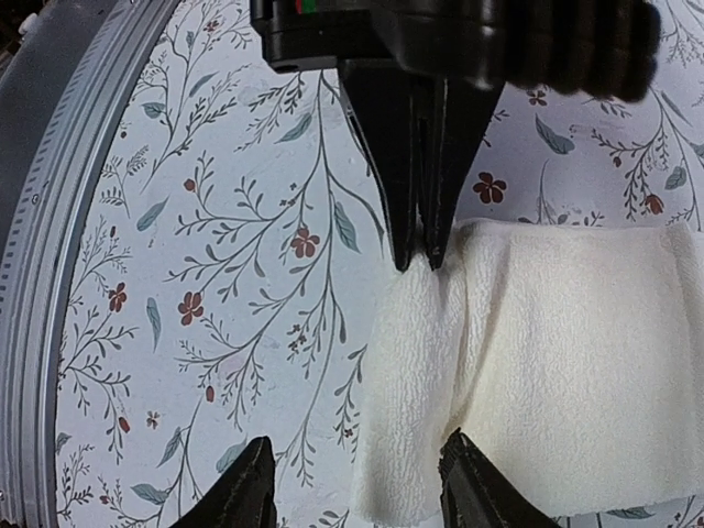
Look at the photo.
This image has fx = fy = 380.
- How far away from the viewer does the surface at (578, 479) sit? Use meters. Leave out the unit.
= 0.102
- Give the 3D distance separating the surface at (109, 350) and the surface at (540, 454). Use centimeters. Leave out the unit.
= 23.7
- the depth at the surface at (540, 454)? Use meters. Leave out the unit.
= 0.110
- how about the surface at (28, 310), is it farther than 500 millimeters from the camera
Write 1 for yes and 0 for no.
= 0
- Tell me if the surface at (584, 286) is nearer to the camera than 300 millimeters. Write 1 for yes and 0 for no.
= 1
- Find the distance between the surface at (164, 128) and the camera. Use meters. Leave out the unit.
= 0.239
